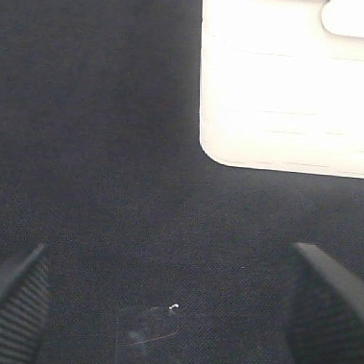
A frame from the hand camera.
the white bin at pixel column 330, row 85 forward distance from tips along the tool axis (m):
0.235
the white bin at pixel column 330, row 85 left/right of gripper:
right
